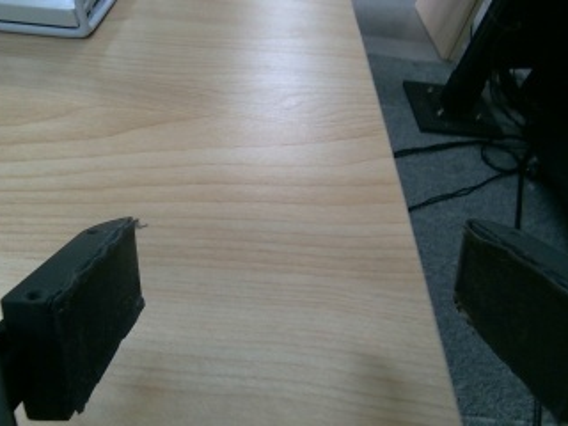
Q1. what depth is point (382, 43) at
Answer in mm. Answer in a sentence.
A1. Point (382, 43) is at a depth of 1788 millimetres.

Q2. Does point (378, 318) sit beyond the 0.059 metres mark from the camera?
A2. Yes

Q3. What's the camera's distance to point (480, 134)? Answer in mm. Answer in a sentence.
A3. From the lens, point (480, 134) is about 1461 millimetres away.

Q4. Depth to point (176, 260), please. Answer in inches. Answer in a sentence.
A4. In this image, the depth of point (176, 260) is roughly 5.4 inches.

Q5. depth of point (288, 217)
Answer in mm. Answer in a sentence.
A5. In camera coordinates, point (288, 217) has a depth of 156 millimetres.

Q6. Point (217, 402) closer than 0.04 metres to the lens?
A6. No

